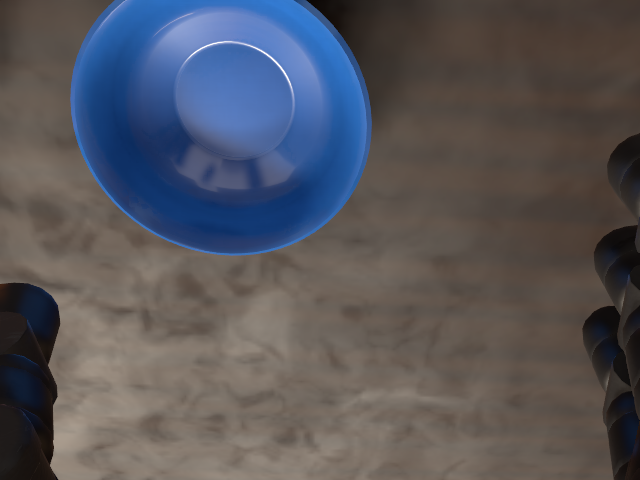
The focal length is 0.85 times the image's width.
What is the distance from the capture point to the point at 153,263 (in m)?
0.282

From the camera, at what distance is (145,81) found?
220 millimetres

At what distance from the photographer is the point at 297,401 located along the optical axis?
0.338 metres

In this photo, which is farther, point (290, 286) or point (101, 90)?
point (290, 286)

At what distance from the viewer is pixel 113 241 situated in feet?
0.903

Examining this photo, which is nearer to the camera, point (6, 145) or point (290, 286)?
point (6, 145)

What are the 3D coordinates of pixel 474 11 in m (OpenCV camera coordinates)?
(0.062, -0.091, 0.219)

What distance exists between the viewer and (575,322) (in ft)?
1.001

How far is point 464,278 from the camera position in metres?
0.289

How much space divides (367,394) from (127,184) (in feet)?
0.639

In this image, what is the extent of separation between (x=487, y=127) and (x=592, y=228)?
0.265ft

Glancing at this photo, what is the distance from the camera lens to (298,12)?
0.184m

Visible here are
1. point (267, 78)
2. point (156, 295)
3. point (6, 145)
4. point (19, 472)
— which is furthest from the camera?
point (156, 295)

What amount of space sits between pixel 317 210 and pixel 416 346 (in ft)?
0.420

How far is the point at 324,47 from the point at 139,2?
2.57 inches

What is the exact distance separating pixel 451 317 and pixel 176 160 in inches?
6.64

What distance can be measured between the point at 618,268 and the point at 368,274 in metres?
0.172

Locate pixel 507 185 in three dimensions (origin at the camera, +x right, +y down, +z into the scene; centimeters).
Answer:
(8.9, -2.6, 26.0)

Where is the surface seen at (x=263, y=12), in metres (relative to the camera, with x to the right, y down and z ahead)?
(-0.021, -0.085, 0.204)

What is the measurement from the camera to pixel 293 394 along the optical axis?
1.097 ft

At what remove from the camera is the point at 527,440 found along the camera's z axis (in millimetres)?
359

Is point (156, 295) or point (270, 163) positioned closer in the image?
point (270, 163)

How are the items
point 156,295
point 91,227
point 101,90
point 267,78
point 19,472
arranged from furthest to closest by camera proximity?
point 156,295 > point 91,227 > point 267,78 > point 101,90 > point 19,472
